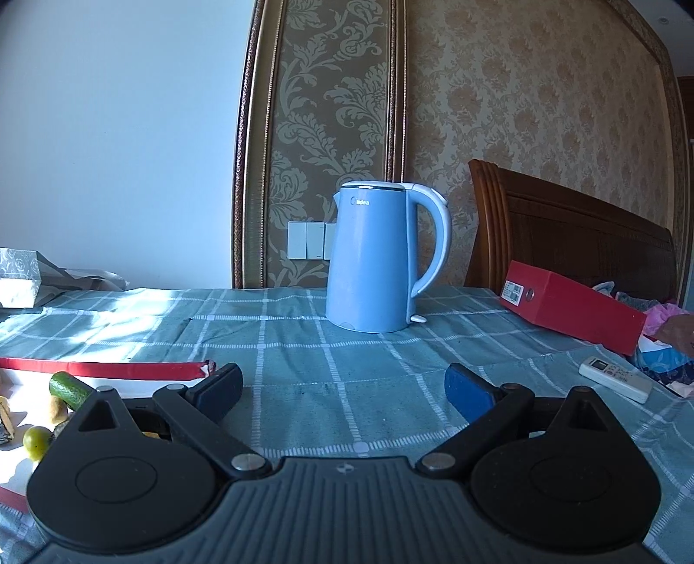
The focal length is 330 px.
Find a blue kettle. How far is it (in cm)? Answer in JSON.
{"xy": [375, 256], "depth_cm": 49.0}
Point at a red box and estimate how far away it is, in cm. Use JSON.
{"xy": [573, 306], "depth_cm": 46.7}
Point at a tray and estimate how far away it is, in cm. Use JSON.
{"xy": [130, 370], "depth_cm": 27.9}
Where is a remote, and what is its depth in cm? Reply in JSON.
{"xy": [616, 378], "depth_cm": 31.3}
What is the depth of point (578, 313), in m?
0.468
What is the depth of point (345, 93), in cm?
70.1
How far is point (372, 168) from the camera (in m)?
0.765
